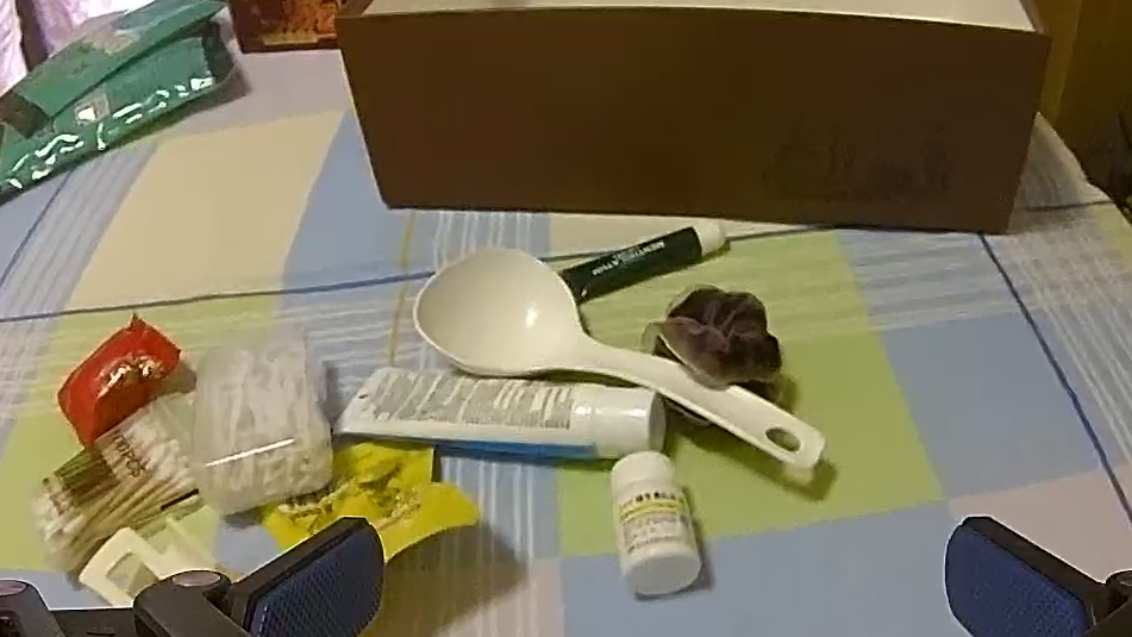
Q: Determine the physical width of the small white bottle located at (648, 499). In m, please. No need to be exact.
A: 0.03
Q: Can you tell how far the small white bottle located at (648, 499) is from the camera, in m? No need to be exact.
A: 0.31
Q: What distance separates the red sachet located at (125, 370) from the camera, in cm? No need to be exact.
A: 37
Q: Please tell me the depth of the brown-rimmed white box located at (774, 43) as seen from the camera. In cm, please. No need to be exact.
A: 38
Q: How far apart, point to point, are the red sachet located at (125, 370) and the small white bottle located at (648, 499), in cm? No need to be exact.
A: 26
